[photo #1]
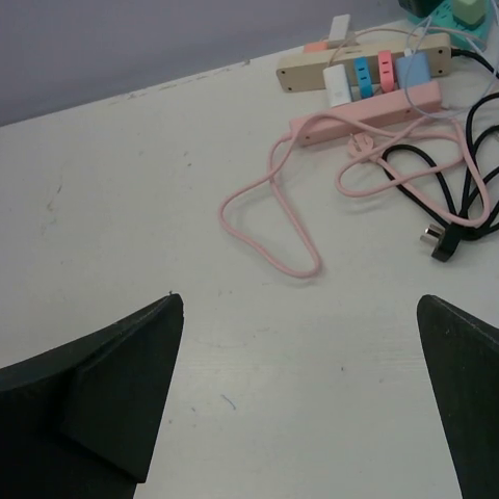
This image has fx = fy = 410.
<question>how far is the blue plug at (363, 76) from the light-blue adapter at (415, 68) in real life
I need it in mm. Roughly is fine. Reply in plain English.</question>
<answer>The actual distance between the light-blue adapter at (415, 68) and the blue plug at (363, 76) is close to 66 millimetres.</answer>
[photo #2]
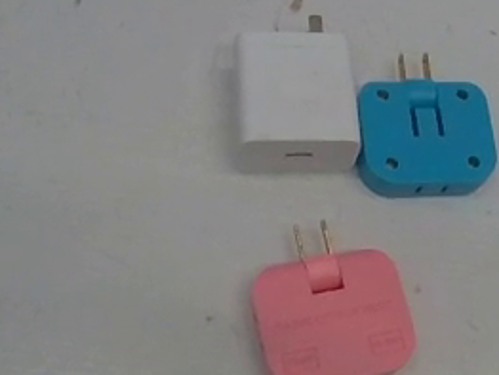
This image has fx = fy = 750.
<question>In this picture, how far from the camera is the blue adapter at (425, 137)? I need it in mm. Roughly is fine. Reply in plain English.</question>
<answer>The blue adapter at (425, 137) sits 348 millimetres from the camera.</answer>
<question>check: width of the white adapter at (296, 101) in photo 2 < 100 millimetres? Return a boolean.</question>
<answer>true</answer>
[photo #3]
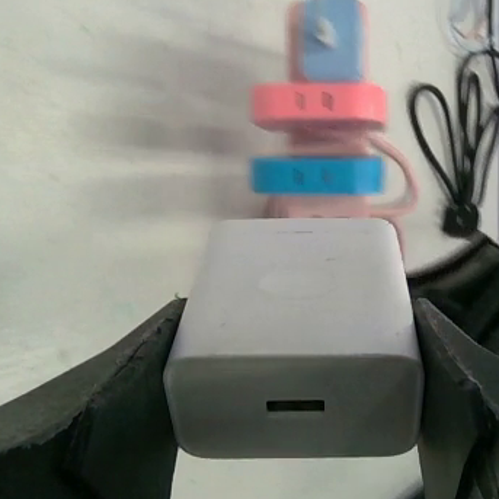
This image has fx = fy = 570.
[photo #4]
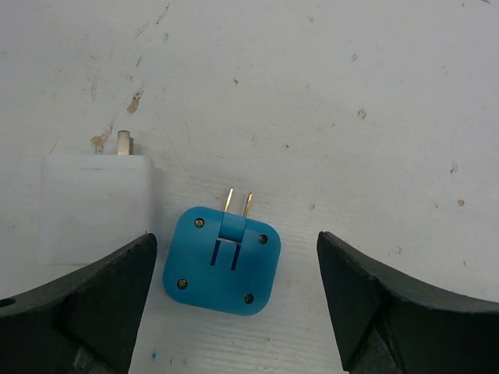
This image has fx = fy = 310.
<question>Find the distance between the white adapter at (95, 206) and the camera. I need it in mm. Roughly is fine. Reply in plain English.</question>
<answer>The picture puts the white adapter at (95, 206) at a depth of 151 millimetres.</answer>
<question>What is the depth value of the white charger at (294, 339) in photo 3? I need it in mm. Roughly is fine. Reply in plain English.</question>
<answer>From where the picture was taken, the white charger at (294, 339) in photo 3 is about 116 millimetres away.</answer>
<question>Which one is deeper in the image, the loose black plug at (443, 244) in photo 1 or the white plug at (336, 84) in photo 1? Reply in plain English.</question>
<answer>As for the white plug at (336, 84) in photo 1 and the loose black plug at (443, 244) in photo 1, the farther away is the white plug.</answer>
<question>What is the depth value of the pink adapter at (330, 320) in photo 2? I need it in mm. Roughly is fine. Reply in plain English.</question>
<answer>Measured from the camera, the pink adapter at (330, 320) in photo 2 is 312 millimetres away.</answer>
